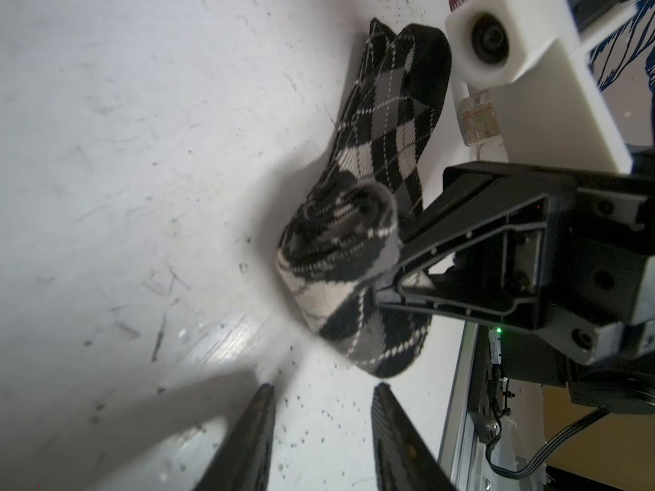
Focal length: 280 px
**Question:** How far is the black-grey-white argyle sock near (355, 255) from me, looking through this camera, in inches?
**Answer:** I'd say 3.5 inches.

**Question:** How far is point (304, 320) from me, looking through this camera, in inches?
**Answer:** I'd say 4.6 inches.

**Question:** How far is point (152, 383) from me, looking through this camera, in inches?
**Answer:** I'd say 2.9 inches.

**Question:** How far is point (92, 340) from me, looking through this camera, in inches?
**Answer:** I'd say 2.5 inches.

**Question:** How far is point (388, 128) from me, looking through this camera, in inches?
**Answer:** I'd say 6.4 inches.

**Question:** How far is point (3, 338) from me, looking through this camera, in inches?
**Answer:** I'd say 2.1 inches.

